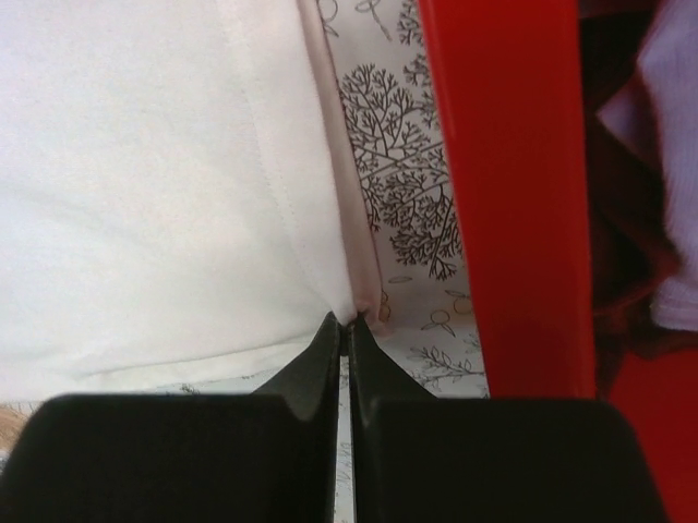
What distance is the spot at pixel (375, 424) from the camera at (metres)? 0.034
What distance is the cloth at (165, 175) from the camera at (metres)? 0.138
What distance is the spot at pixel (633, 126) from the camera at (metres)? 0.073
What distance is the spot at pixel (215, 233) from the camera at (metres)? 0.145
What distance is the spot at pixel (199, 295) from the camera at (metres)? 0.158
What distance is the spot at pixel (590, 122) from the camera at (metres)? 0.076
